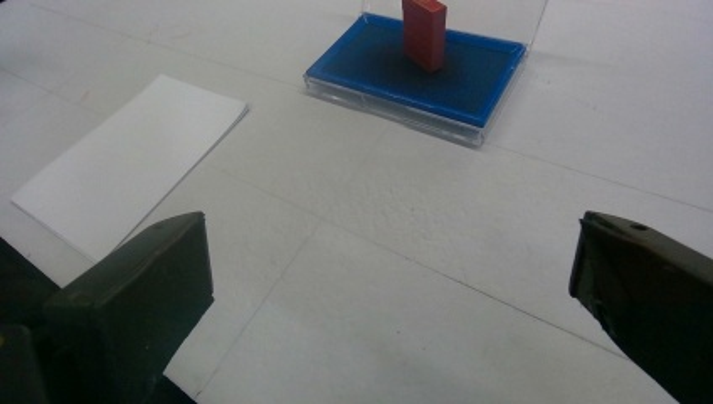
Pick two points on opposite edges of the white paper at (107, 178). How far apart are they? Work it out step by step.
Real size ≈ 14.5 cm
Edge pixels: (55, 231), (199, 87)
Size in pixels = √((199 − 55)² + (231 − 87)²) = 204 px
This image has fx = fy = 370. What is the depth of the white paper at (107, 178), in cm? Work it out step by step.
Depth = focal length × real size / size in pixels = 370 × 14.5 / 204 = 26.3 cm
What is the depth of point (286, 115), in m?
0.268
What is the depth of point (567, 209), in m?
0.196
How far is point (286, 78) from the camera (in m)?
0.293
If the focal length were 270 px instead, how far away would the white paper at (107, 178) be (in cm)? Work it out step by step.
Depth = focal length × real size / size in pixels = 270 × 14.5 / 204 = 19.2 cm
